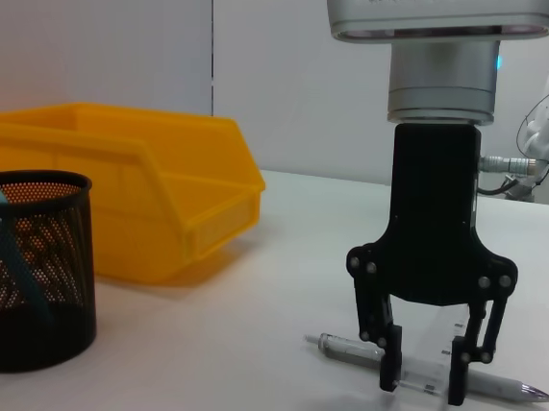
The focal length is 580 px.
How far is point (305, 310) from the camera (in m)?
0.444
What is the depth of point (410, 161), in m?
0.275
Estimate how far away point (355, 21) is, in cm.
23.8
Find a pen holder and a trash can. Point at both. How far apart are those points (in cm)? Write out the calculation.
Pen holder: at (43, 278), depth ≈ 34.7 cm
Trash can: at (48, 315), depth ≈ 35.3 cm
Gap in the image plane ≈ 2.3 cm
Depth gap = 35.3 - 34.7 = 0.6 cm
Distance = √(gap in the image plane² + depth gap²) = √(2.3² + 0.6²) = 2.4 cm
